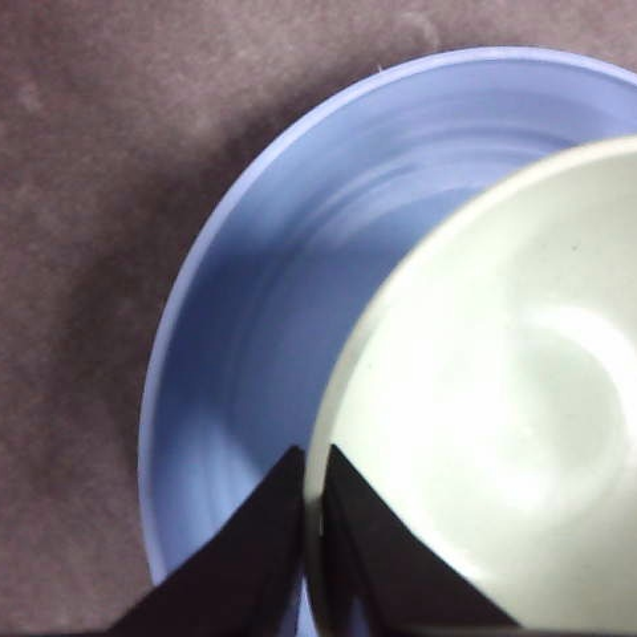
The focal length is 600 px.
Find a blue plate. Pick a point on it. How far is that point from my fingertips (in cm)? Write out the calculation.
Where the fingertips would meet: pixel (320, 464), depth ≈ 12.3 cm
Blue plate: pixel (285, 264), depth ≈ 15.6 cm
Forward = object depth − fingertip depth = 15.6 − 12.3 = 3.3 cm
Right of the fingertips ≈ -0.9 cm
Down from the fingertips ≈ -4.4 cm
Straight-line distance = √(forward² + right² + down²) = √(3.3² + (-0.9)² + (-4.4)²) = 5.6 cm
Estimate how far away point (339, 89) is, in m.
0.172
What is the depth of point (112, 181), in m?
0.158
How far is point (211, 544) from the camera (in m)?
0.085
